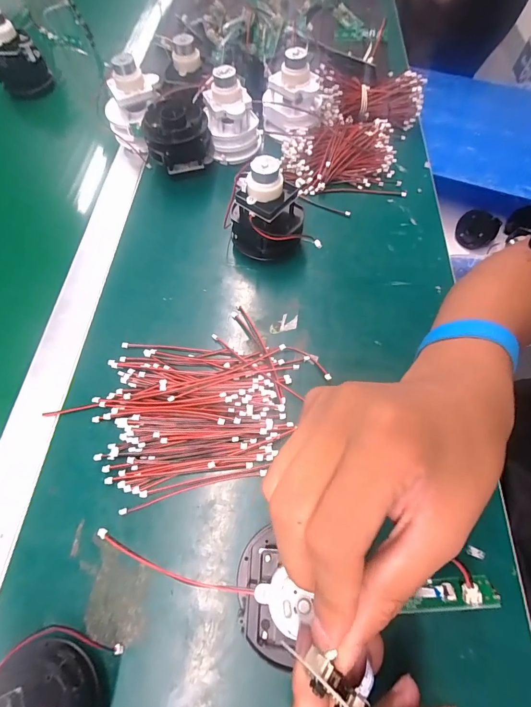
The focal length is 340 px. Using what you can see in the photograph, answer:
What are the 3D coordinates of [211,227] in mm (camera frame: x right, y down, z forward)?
(-58, -138, 373)

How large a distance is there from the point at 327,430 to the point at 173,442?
0.167m

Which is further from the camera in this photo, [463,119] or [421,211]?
[463,119]

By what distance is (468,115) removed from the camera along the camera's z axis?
72.8cm

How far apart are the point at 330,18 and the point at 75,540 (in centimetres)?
78.4

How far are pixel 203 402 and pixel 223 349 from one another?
5.2cm

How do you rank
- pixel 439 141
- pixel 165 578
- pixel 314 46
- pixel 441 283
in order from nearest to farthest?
pixel 165 578 < pixel 441 283 < pixel 314 46 < pixel 439 141

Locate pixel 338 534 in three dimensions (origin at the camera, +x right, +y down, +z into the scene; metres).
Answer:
(0.024, 0.060, 0.114)

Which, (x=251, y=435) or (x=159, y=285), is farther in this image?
(x=159, y=285)

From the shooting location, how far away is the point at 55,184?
1.941 feet

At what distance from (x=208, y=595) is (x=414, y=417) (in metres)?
0.195

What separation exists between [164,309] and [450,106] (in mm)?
830

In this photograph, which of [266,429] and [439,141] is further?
[439,141]

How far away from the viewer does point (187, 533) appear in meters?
0.242

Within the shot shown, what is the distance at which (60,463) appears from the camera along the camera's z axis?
0.267 metres

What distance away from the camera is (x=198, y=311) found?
324mm

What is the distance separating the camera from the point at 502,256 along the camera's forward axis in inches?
11.58

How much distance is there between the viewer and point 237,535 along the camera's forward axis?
241 millimetres

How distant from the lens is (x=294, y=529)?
0.119 meters

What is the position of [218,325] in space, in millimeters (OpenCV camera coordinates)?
(-44, -26, 316)

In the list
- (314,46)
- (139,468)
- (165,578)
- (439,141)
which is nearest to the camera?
(165,578)

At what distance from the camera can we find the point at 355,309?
0.318 m

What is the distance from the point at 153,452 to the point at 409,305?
0.851 ft
